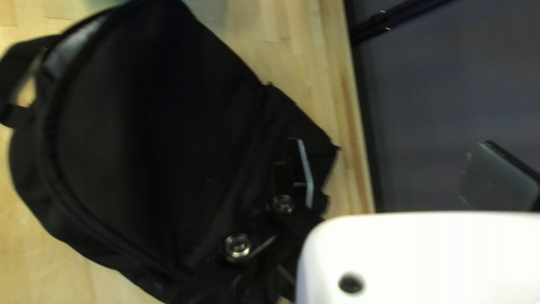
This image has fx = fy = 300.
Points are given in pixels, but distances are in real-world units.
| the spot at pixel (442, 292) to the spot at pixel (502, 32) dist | 67.2cm |
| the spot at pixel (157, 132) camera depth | 34.2cm |
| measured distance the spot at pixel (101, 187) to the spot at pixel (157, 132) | 8.6cm |
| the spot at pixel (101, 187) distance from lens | 28.7cm |
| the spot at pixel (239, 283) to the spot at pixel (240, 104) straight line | 36.5cm |
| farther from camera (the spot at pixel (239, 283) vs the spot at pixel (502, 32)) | the spot at pixel (502, 32) |
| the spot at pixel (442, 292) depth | 6.2cm |
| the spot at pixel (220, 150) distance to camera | 40.6cm |
